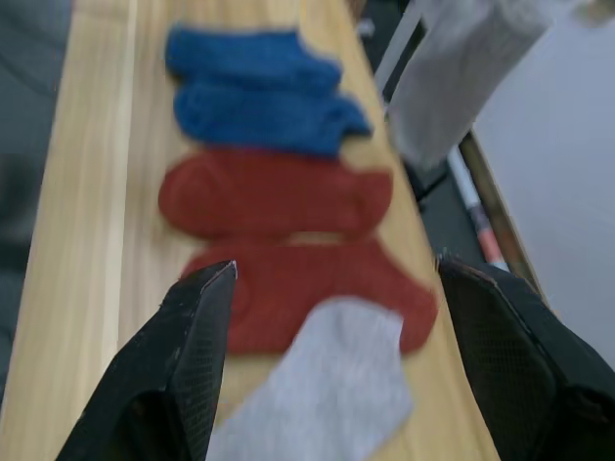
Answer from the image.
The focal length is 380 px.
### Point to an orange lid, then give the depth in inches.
Not in the image.

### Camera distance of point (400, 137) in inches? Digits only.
14.2

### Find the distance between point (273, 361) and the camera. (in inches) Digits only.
9.7

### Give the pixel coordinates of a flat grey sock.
(326, 388)

